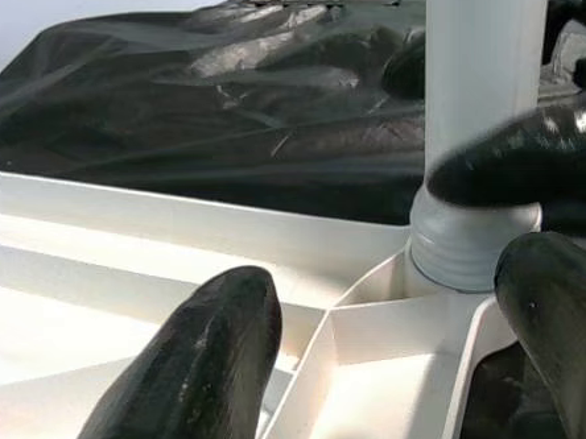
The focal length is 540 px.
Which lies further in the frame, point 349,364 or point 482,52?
point 349,364

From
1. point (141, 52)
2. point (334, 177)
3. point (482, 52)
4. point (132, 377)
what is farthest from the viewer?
point (141, 52)

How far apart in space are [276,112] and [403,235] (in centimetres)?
18.4

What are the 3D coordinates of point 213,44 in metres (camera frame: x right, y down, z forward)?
(-0.067, -0.149, 0.467)

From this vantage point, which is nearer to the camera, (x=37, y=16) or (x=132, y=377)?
(x=132, y=377)

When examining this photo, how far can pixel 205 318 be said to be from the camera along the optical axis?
7.7cm

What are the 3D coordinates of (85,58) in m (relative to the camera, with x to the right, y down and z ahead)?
(-0.165, -0.129, 0.449)

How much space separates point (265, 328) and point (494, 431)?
125mm

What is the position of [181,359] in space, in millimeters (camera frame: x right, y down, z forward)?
(-14, 17, 69)

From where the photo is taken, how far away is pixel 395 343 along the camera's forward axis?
7.50 inches

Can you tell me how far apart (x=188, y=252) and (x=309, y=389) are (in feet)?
0.336

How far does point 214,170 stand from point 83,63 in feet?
0.666

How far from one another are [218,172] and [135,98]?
124 mm

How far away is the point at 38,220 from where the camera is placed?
11.46 inches

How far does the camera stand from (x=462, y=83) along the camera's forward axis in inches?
6.12

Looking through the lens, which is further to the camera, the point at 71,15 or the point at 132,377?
the point at 71,15

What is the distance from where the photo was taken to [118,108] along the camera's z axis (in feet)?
1.261

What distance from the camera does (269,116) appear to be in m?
0.359

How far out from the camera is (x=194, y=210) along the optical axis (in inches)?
9.67

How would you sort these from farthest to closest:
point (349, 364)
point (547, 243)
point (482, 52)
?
1. point (349, 364)
2. point (482, 52)
3. point (547, 243)

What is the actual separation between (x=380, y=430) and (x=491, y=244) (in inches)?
2.75

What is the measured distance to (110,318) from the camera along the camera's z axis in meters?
0.226

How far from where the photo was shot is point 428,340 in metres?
0.189
